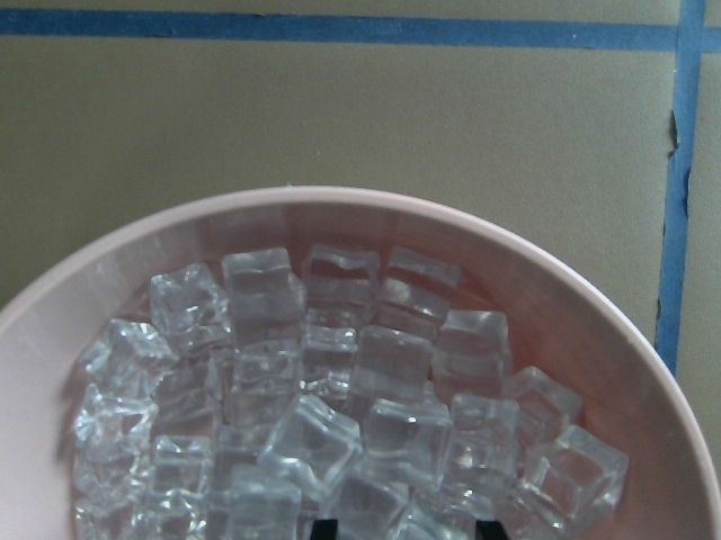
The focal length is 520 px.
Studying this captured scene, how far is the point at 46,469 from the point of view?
6.45 inches

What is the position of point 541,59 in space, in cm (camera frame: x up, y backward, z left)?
(8.4, -20.7, -7.1)

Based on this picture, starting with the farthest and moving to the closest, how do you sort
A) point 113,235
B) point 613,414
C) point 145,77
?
1. point 145,77
2. point 613,414
3. point 113,235

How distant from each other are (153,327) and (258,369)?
0.03 metres

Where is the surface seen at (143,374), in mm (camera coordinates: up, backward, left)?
(-33, -163, 68)

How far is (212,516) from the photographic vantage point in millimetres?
170

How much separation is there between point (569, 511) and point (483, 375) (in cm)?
5.0

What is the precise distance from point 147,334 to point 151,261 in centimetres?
3.5

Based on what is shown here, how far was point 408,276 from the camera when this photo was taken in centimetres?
16.4

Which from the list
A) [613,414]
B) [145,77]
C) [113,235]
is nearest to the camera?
[113,235]

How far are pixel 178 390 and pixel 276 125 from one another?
10.7cm

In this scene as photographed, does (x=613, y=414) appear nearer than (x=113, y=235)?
No

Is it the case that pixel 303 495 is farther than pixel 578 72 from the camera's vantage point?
No

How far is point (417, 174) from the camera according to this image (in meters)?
0.21

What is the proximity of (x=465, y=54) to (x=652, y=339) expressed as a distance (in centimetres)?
14.2

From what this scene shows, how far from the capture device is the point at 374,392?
0.17m

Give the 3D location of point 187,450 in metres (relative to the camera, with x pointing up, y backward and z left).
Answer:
(-0.060, -0.170, 0.057)

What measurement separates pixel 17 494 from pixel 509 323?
15.8 centimetres

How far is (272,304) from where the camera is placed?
162 mm

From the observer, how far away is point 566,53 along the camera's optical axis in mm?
207

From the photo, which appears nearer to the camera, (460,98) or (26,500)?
(26,500)

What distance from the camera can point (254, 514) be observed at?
0.17 metres

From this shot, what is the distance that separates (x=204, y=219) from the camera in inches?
4.63
